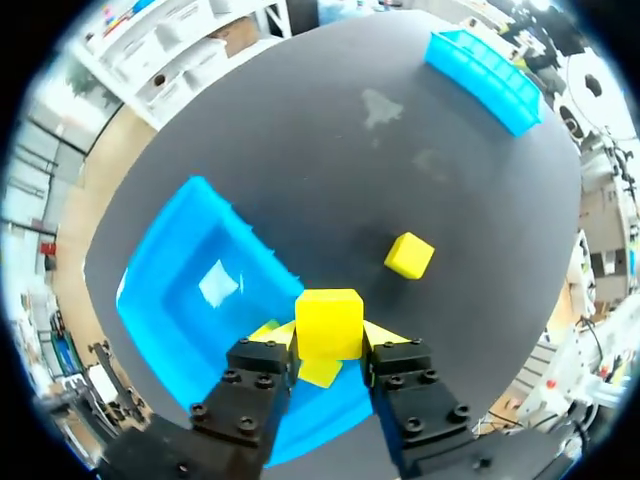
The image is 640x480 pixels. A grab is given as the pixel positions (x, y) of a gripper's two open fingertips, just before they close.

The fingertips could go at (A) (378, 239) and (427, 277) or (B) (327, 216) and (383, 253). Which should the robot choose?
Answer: A

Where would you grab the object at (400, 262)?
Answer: [[381, 243], [426, 270]]

